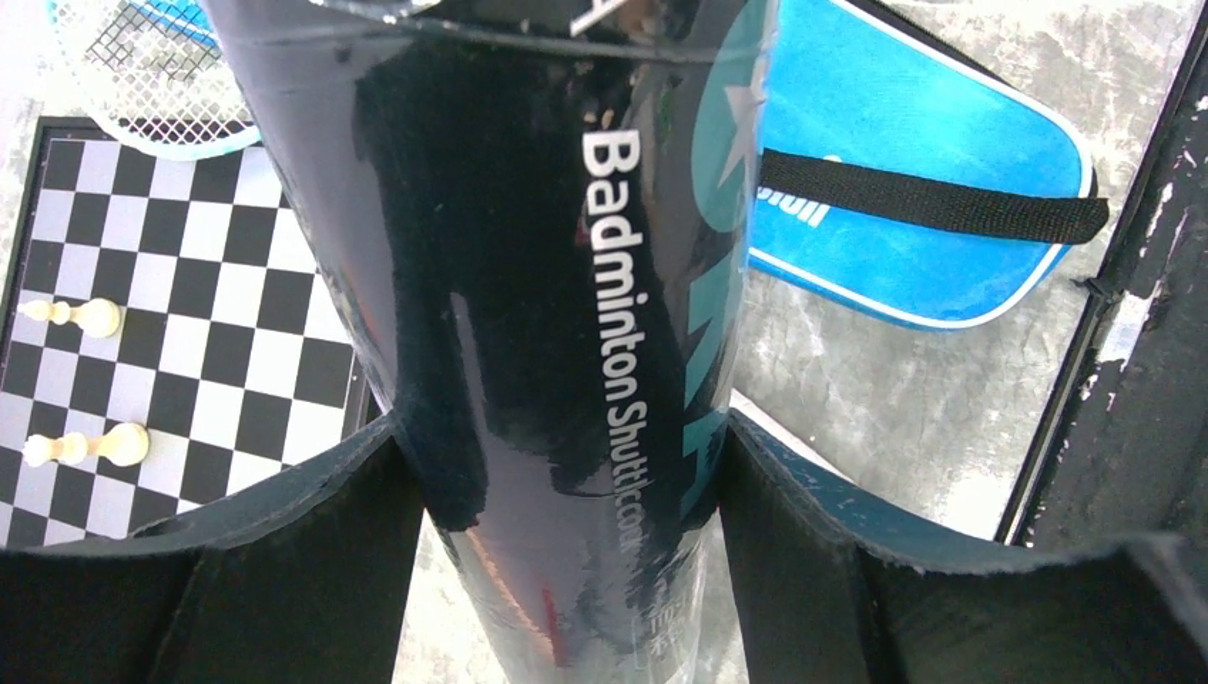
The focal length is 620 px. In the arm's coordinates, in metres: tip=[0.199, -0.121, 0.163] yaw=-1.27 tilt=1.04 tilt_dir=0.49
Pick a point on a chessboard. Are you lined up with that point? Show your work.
Chessboard: at (153, 234)
Spot straight below the gripper: (577, 417)
Gap right in the image ≈ -0.336 m
Gap up in the image ≈ 0.115 m
Image right, in the arm's axes = (cos(yaw), sin(yaw)) = (cos(-1.27), sin(-1.27)) = (0.296, -0.955)
Image up, in the arm's axes = (-sin(yaw), cos(yaw)) = (0.955, 0.296)
Move = gap right · image right + gap up · image up = -0.336 · (0.296, -0.955) + 0.115 · (0.955, 0.296) = (0.010, 0.355) m
New position = tip + move = (0.199, -0.121) + (0.010, 0.355) = (0.209, 0.234) m
Distance to move = √(0.010² + 0.355²) = 0.355 m
Lined up (within 0.02 m)? 0.355 ≥ 0.02, so no
